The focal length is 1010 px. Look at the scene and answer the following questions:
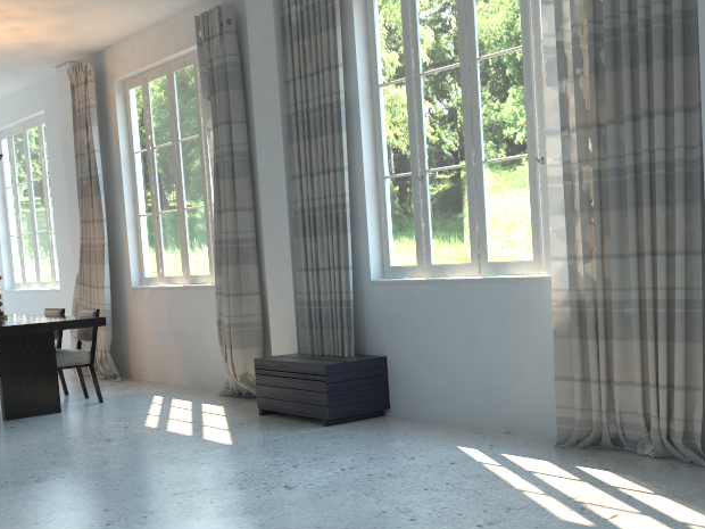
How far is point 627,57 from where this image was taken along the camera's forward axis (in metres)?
4.89

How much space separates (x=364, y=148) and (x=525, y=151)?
4.74 ft

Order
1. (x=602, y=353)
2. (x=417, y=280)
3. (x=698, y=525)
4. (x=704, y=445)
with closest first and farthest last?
1. (x=698, y=525)
2. (x=704, y=445)
3. (x=602, y=353)
4. (x=417, y=280)

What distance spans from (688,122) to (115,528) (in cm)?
316

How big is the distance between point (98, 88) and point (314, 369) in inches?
199

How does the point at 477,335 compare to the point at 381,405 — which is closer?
the point at 477,335

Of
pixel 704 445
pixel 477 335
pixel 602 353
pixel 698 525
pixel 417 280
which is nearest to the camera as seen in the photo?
pixel 698 525

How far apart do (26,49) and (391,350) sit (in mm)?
5391

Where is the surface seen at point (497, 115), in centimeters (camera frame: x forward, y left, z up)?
(594, -85, 87)

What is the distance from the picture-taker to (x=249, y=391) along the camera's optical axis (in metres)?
8.14

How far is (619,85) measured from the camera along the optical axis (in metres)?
4.99

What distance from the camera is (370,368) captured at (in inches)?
264

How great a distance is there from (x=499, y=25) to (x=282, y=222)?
2.39 metres

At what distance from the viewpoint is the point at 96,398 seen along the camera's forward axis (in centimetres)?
887

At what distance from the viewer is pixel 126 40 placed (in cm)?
980

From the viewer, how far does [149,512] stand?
15.0 feet

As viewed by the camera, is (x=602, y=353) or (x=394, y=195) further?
(x=394, y=195)

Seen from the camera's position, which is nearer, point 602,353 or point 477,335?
point 602,353

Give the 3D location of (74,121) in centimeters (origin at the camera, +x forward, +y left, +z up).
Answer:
(1051, 277, 142)

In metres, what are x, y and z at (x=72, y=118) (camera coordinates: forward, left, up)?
(10.72, 2.85, 1.47)

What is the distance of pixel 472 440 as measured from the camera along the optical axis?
18.6 ft

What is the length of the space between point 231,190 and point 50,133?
444 centimetres

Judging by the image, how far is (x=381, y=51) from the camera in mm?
6807
